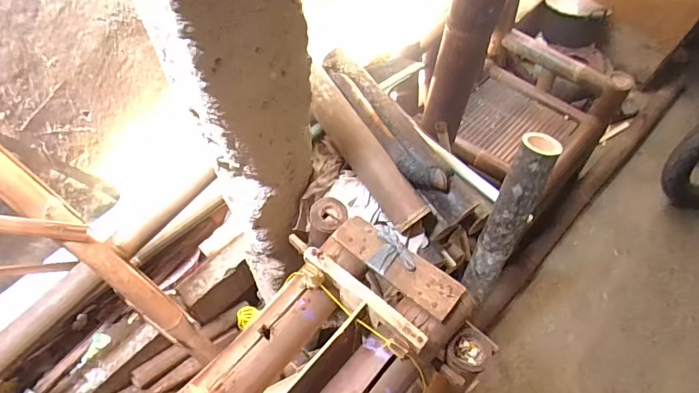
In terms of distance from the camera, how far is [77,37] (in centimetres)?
104.8

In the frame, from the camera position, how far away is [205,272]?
1225 mm

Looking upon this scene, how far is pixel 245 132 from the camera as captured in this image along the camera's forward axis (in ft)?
2.140

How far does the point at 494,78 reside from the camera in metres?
1.681

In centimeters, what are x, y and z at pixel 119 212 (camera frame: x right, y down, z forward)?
(-78.4, 5.4, 147.6)

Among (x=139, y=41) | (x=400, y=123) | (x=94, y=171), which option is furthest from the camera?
(x=94, y=171)

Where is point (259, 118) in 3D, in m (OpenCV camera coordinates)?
(-0.136, -0.118, 0.653)

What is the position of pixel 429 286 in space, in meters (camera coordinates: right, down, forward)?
(0.102, 0.114, 0.550)

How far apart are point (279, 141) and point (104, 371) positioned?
31.92 inches

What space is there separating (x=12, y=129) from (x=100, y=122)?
21.6 cm

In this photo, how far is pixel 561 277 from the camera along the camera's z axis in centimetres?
159.2

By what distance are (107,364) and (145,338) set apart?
101mm

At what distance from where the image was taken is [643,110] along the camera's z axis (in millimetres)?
2058

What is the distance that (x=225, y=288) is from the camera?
126.0 centimetres

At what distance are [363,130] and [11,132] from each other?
2.938 feet

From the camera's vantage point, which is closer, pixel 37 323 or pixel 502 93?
pixel 37 323

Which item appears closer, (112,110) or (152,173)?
(112,110)

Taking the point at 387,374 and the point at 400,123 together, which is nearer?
the point at 387,374

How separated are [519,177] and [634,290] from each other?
1176 mm

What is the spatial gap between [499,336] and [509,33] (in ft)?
3.613

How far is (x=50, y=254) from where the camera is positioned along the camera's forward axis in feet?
4.429

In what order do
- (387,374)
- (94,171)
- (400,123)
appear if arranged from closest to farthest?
(387,374), (400,123), (94,171)

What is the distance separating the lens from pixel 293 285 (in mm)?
569
